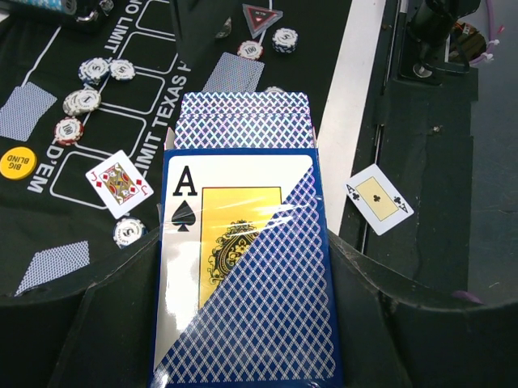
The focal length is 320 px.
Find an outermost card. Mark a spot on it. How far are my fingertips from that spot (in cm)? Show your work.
Where the fingertips would meet: at (246, 234), depth ≈ 14.9 cm
Outermost card: at (371, 191), depth ≈ 44.4 cm
Forward = object depth - fingertip depth = 44.4 - 14.9 = 29.5 cm
Right of the fingertips ≈ 16.4 cm
Down from the fingertips ≈ -2.5 cm
Total distance = sqrt(forward^2 + right^2 + down^2) = sqrt(29.5^2 + 16.4^2 + (-2.5)^2) = 33.8 cm
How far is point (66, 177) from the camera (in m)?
0.452
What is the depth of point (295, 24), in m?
0.541
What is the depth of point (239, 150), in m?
0.135
